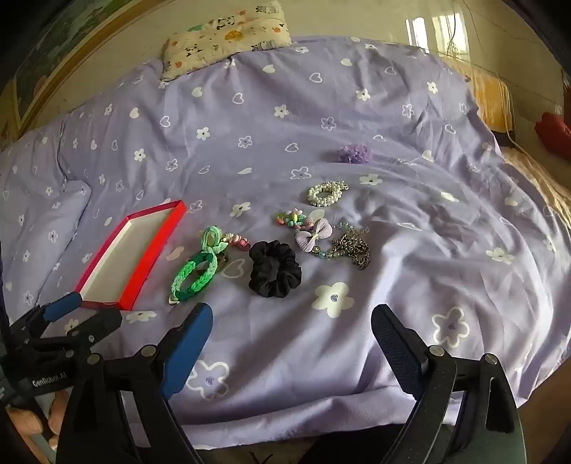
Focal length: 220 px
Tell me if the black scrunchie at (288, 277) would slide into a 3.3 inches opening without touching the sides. Yes
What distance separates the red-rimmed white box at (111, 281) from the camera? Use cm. About 33.2 centimetres
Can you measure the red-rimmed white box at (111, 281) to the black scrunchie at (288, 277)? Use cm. About 37.5 centimetres
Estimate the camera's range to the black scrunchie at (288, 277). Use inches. About 8.9 inches
